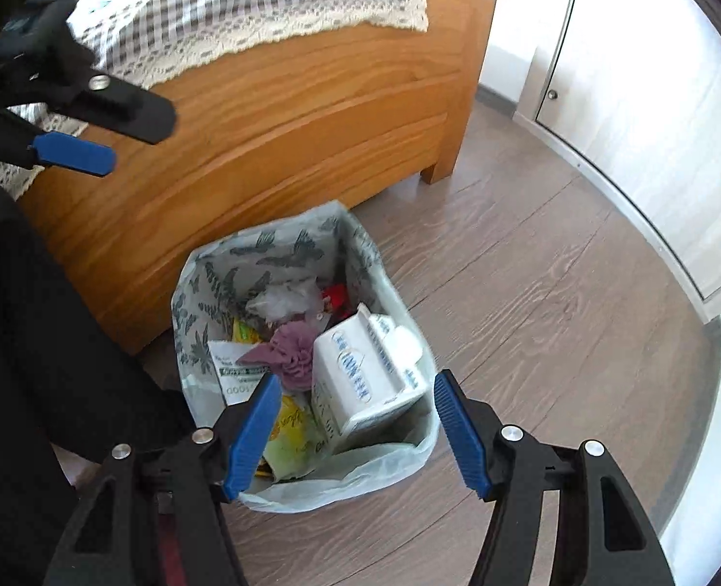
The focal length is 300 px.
The camera sees the point at <488, 157> at a depth of 67cm.
The camera sees the grey wood-plank floor located at <555, 292> at a depth of 49cm.
The camera sees the point at <409, 236> at a depth of 55cm.
The camera sees the point at <231, 424> at a depth of 8cm.
The camera sees the point at <307, 402> at a depth of 36cm.
The camera sees the point at <297, 347> at a depth of 33cm.
